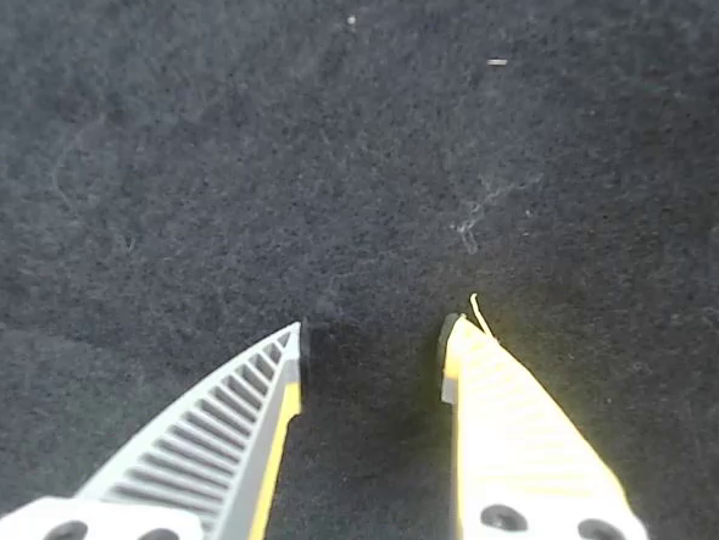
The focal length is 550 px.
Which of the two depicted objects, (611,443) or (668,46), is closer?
(668,46)

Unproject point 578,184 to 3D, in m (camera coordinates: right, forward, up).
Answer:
(0.048, 0.123, 0.019)

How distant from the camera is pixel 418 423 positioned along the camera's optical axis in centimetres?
14.6

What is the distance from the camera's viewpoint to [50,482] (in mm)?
152

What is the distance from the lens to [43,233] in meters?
0.13

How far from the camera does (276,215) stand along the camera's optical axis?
0.418 ft

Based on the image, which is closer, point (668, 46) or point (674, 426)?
point (668, 46)

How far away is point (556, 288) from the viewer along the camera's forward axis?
0.433ft

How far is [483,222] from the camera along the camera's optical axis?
12.7cm

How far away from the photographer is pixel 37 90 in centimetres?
11.8

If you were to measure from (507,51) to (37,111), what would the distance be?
0.10 metres

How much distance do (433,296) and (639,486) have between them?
7.9 cm

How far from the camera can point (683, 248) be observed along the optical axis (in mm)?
128

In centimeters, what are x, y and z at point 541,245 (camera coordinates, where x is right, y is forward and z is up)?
(4.2, 12.9, 0.6)

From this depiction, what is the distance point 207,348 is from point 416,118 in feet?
0.25

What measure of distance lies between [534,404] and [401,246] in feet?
0.16

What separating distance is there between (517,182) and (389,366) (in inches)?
2.15

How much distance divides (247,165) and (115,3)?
0.137 feet

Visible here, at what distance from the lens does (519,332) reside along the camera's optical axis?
0.446ft

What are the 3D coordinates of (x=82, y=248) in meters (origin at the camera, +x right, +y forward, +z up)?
(-0.066, 0.130, 0.005)
